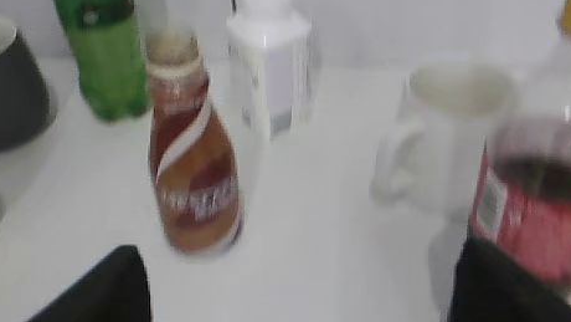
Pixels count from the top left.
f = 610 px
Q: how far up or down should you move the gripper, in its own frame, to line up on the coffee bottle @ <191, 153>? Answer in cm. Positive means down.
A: +5.9
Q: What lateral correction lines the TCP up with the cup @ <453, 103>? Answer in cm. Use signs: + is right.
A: +10.5
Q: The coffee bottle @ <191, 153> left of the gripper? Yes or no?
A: yes
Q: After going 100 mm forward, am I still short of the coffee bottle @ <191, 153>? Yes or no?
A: yes
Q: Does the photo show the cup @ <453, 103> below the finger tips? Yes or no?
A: no
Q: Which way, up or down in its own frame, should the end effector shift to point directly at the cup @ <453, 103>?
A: down
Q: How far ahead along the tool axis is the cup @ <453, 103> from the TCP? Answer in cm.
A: 28.7
